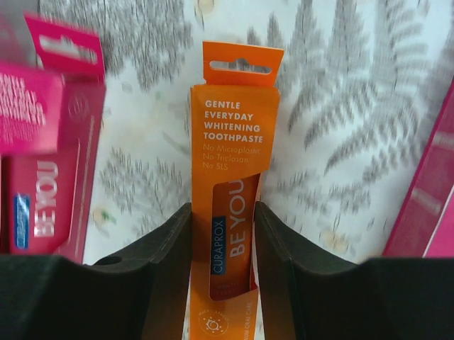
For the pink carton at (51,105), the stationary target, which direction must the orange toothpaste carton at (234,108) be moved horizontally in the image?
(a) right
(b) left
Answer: b
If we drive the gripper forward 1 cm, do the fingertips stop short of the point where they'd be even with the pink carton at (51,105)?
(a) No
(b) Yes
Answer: b
